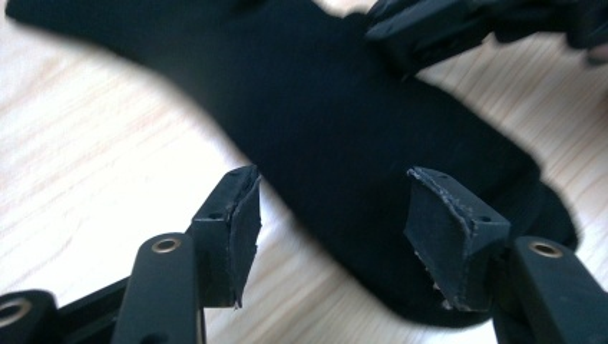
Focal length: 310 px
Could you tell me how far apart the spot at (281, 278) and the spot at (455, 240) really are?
0.06 meters

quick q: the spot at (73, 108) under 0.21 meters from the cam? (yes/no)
yes

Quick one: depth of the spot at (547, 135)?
0.14 meters

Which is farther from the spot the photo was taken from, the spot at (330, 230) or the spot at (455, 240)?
the spot at (330, 230)

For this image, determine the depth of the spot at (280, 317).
0.11 meters

